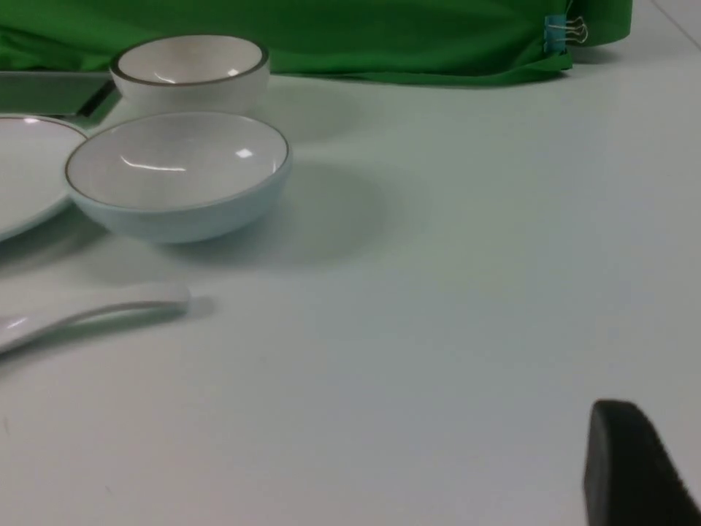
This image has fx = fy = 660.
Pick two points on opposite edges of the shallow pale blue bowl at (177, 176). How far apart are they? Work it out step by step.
True size: about 12.4 cm
Edge pixels: (67, 184), (289, 171)
Apparent size = sqrt((289 - 67)^2 + (184 - 171)^2) = 222 px
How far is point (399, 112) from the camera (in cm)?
57.9
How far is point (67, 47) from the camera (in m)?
0.613
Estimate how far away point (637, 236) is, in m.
0.429
